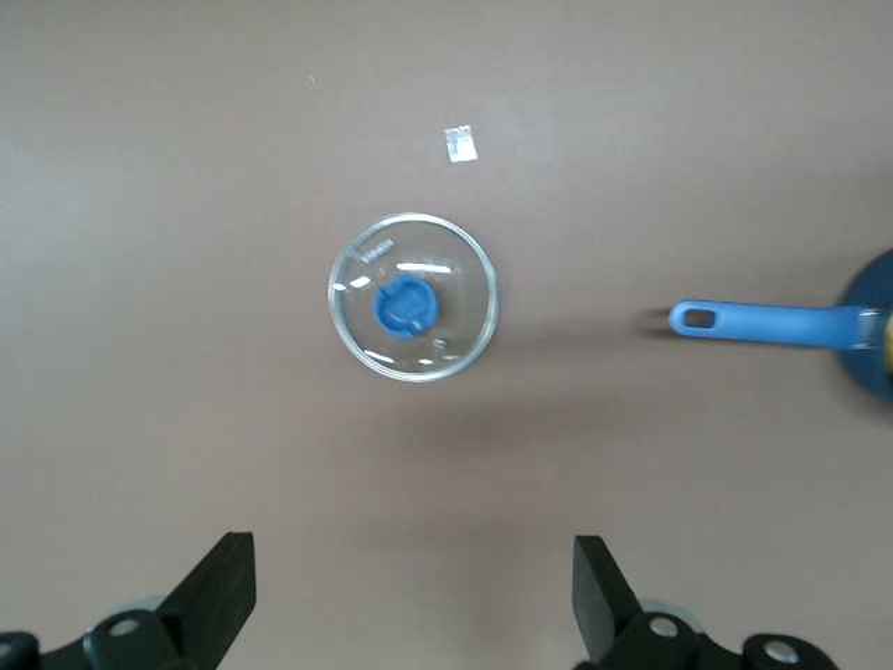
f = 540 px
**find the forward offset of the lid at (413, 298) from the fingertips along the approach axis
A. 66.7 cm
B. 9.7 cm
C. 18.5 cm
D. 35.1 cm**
D.

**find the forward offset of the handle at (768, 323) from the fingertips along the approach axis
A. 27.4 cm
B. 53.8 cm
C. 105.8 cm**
A.

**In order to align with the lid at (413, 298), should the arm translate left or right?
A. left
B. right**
A.

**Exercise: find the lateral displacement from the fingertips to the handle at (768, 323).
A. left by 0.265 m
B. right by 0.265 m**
B.

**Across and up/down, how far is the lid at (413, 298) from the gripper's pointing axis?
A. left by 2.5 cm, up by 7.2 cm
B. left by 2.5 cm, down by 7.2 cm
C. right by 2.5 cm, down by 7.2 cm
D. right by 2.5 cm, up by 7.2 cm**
A.

